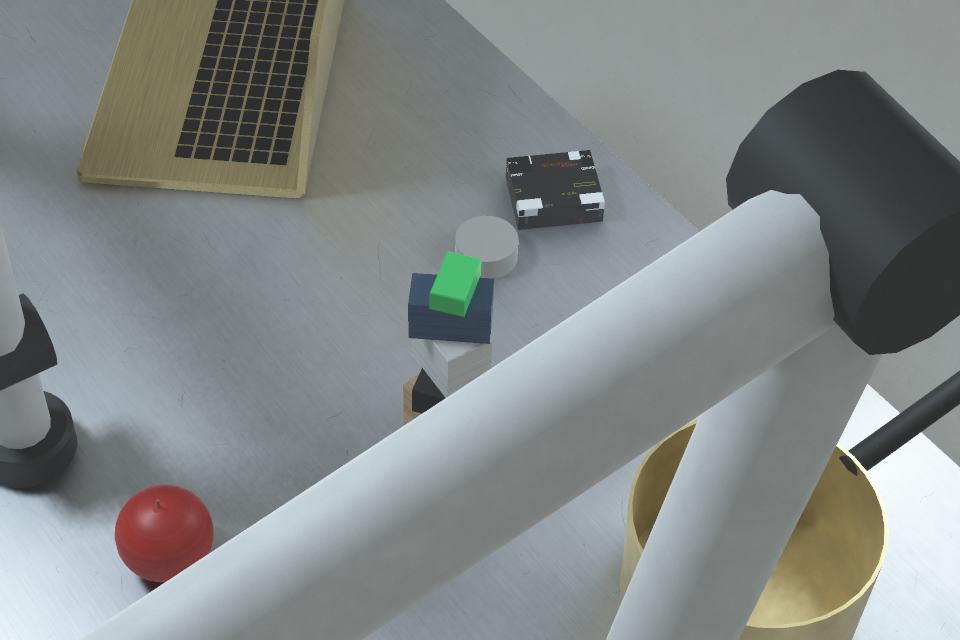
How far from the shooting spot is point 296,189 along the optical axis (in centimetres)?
173.6

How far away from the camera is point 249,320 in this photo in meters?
1.641

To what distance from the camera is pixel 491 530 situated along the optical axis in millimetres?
806

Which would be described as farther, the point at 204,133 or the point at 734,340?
the point at 204,133

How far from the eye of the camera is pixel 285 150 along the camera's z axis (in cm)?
176.9

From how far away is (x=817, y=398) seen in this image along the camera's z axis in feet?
2.910

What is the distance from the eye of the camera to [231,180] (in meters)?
1.742

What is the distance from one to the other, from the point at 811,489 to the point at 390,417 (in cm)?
66.8

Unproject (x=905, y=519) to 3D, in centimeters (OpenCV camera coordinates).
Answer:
(36.1, 16.9, 151.4)

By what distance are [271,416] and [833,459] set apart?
1.600ft

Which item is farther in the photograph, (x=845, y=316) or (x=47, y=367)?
(x=47, y=367)

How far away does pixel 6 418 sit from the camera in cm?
146.6

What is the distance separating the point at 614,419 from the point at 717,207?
2.106 metres

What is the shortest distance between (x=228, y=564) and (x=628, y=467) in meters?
0.781

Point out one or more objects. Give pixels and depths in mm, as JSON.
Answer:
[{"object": "block", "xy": [447, 322], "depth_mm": 1434}, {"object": "cylinder", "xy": [489, 244], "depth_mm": 1676}]

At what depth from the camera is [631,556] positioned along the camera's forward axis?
4.522 ft

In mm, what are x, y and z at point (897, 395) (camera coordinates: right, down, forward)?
(615, 111, 2630)

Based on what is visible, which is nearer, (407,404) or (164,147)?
(407,404)
